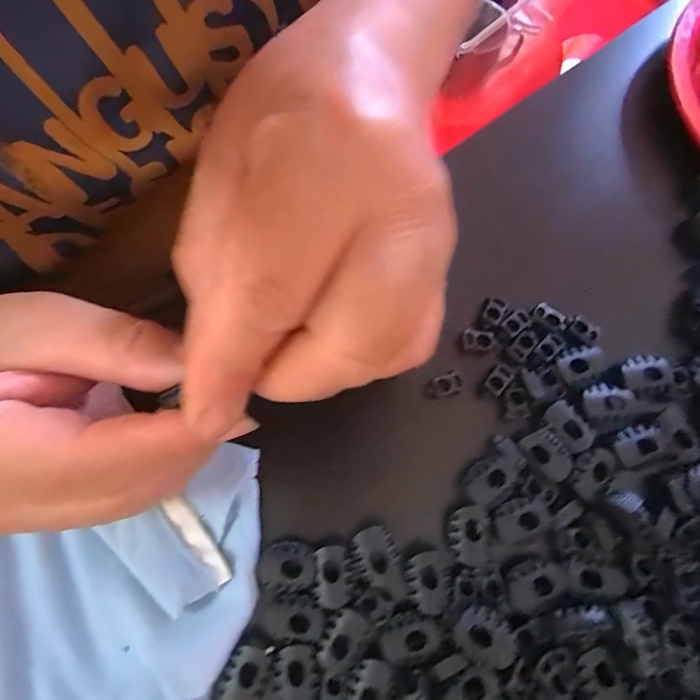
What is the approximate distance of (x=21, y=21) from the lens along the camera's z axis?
0.435 ft

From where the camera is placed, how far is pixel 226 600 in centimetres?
15.4

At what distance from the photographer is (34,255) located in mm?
169

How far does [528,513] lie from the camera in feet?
0.522

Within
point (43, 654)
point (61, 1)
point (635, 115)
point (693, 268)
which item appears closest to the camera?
point (61, 1)

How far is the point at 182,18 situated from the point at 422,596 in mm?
231

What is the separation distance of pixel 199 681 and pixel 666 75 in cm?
34.6

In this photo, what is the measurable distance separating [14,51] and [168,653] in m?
0.215

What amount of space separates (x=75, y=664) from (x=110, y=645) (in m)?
0.014

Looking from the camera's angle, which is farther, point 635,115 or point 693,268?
point 635,115

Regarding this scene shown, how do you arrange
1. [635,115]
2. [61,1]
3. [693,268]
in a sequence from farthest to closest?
[635,115], [693,268], [61,1]

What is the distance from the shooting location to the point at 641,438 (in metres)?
0.165

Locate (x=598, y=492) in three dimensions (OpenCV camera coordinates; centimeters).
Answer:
(9.9, 5.7, 16.0)

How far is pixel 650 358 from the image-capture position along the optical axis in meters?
0.172

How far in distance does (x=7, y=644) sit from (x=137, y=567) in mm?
57

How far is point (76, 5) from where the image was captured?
0.134 meters

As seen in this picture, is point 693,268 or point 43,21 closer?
point 43,21

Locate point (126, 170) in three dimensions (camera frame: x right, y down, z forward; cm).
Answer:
(-8.8, -7.1, 15.9)

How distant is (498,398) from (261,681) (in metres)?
0.141

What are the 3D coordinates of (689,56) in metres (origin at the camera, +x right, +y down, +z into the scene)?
(0.177, -0.153, 0.211)

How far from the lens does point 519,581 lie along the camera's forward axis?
0.154m

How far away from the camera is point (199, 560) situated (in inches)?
6.09

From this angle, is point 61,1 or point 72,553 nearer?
point 61,1
